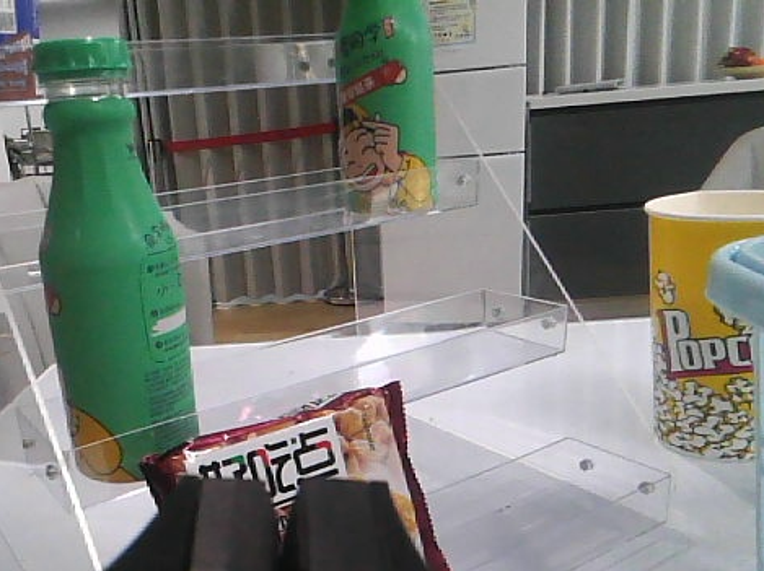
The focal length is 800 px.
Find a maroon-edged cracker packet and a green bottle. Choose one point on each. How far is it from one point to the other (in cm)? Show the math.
Maroon-edged cracker packet: pixel (324, 457), depth ≈ 38.8 cm
Green bottle: pixel (108, 277), depth ≈ 36.1 cm
Difference in the image plane ≈ 13.1 cm
Depth difference = 38.8 − 36.1 = 2.7 cm
Straight-line distance = √(difference in the image plane² + depth difference²) = √(13.1² + 2.7²) = 13.4 cm
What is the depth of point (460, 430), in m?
0.67
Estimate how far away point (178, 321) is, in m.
0.39
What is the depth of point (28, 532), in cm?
56.2
